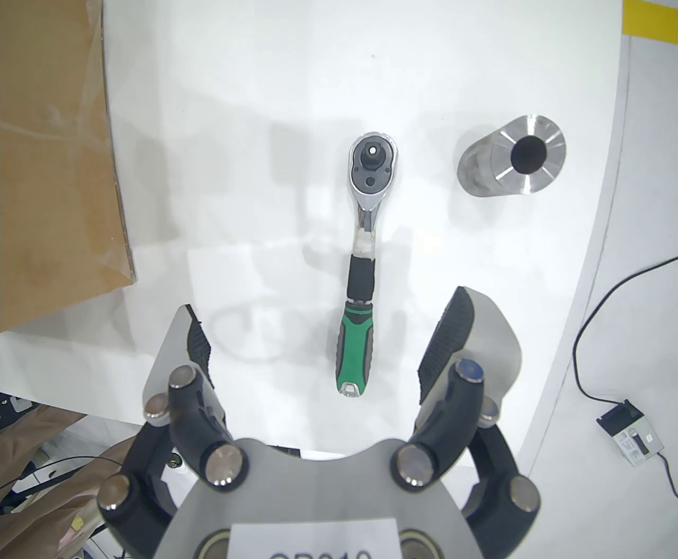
Input: Guess how far point (237, 65) is from the lens. Tell me briefly.
Output: The range from the camera to point (237, 65) is 172 mm.
Input: For this image, determine the depth of point (584, 82). Tell me briefly.
Output: The camera is separated from point (584, 82) by 144 mm.
Input: What's the distance from my viewpoint to point (79, 166)? Answer in a sentence.
Output: As far as I can tell, point (79, 166) is 164 mm from the camera.
Input: whats closer to the camera point (346, 398) or point (268, 185)
Answer in a sentence.
Output: In this photo, of point (346, 398) and point (268, 185), the one closer to the camera is point (268, 185).
Input: Quick one: depth of point (124, 46)? Tell me briefly.
Output: The camera sees point (124, 46) at a depth of 175 mm.
